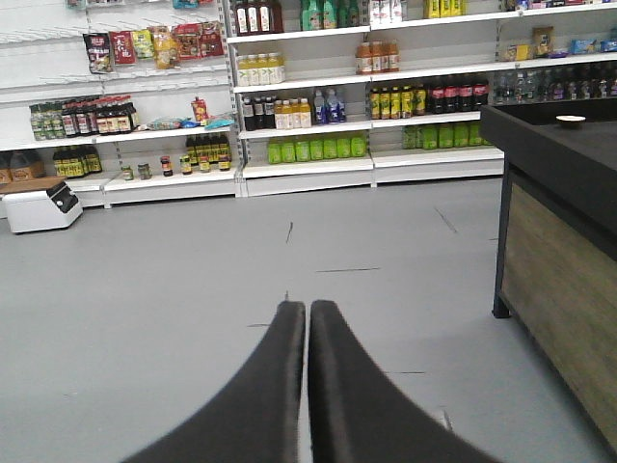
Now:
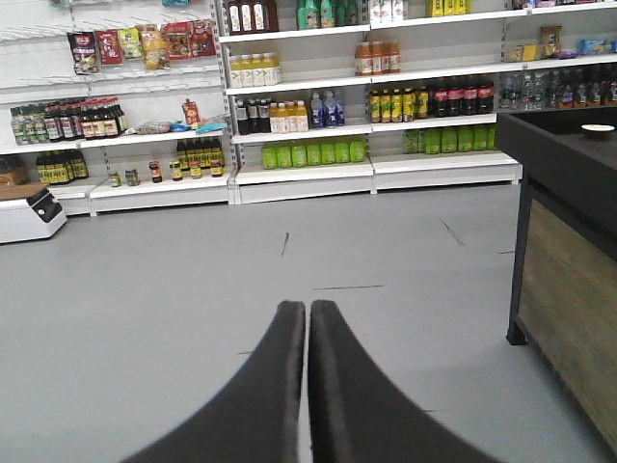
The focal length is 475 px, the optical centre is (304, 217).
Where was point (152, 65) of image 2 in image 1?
[163, 64]
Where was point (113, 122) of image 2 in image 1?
[126, 118]
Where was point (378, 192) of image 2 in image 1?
[378, 185]
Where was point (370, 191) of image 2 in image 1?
[370, 184]
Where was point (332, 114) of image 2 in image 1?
[334, 111]
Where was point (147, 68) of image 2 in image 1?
[158, 67]
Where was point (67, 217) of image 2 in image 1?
[82, 209]
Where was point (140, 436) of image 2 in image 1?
[160, 394]
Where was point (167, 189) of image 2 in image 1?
[177, 182]
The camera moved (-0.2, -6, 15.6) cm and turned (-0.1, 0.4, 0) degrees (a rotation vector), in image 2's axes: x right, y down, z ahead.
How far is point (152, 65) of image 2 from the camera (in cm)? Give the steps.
In image 1: (163, 64)
Lens distortion: small
Corrected for the turn = (163, 64) rotated by (0.1, -0.4, 0) degrees = (159, 63)
Disparity in x = 159 - 152 = 7 px, too small to triangulate
Estimated depth ≈ 313.6 cm
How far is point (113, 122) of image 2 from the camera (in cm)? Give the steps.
In image 1: (126, 118)
Lens distortion: small
Corrected for the turn = (126, 118) rotated by (0.1, -0.4, 0) degrees = (122, 117)
Disparity in x = 122 - 113 = 9 px, too small to triangulate
Estimated depth ≈ 304.2 cm
